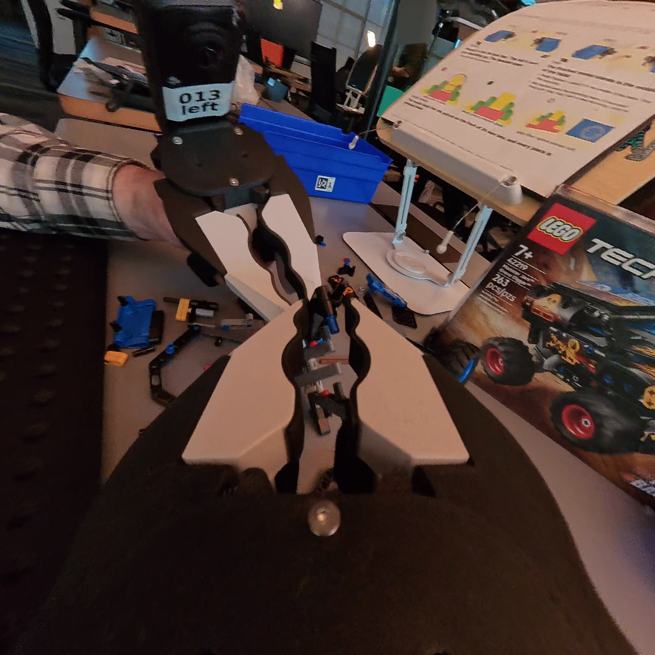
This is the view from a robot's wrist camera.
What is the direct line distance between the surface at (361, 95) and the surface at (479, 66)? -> approx 118.0 inches
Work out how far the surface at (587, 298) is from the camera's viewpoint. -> Somewhere near 8.7 inches.
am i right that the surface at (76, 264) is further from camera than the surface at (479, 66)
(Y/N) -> N
